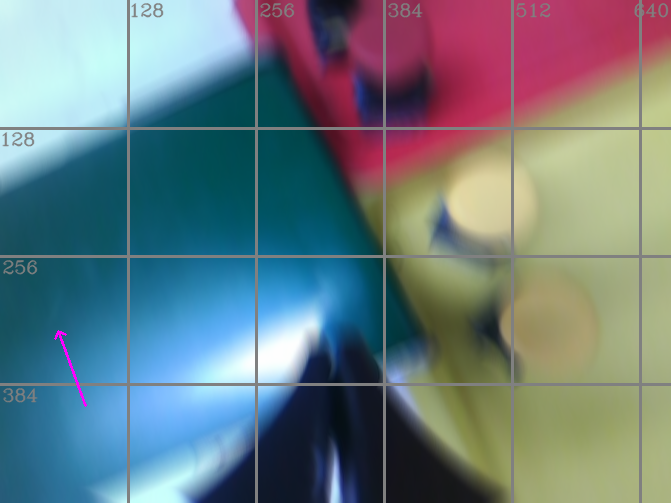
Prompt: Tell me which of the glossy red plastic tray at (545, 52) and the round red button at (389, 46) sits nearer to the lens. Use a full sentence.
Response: Of the glossy red plastic tray at (545, 52) and the round red button at (389, 46), the shallower in depth is the round red button.

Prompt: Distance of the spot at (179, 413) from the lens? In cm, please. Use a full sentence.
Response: The scene depth at the spot at (179, 413) is 21.8 cm.

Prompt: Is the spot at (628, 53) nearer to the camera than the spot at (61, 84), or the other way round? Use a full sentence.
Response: In the comparison between the spot at (61, 84) and the spot at (628, 53), the closer to the camera is the spot at (628, 53).

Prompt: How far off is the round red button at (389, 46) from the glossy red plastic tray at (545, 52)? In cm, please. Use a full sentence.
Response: A string stretched from the glossy red plastic tray at (545, 52) to the round red button at (389, 46) would measure 12.8 cm.

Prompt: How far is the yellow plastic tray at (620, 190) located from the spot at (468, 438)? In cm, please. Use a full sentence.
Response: The segment joining the yellow plastic tray at (620, 190) and the spot at (468, 438) has a length of 16.1 cm.

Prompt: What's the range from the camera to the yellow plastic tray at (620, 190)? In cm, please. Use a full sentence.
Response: The range from the camera to the yellow plastic tray at (620, 190) is 29.3 cm.

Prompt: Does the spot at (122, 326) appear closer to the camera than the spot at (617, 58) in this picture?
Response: Yes.

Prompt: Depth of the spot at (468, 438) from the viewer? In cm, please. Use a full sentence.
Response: The spot at (468, 438) lies at roughly 26.1 cm from the camera.

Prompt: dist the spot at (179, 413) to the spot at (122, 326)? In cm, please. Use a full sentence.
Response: The estimated distance from the spot at (122, 326) to the spot at (179, 413) is 4.5 cm.

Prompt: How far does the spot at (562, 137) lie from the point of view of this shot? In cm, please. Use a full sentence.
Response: The distance from the camera to the spot at (562, 137) comes out to 29.9 cm.

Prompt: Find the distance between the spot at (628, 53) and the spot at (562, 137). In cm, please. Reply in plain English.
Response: Straight-line distance, the spot at (628, 53) to the spot at (562, 137): 5.2 cm.

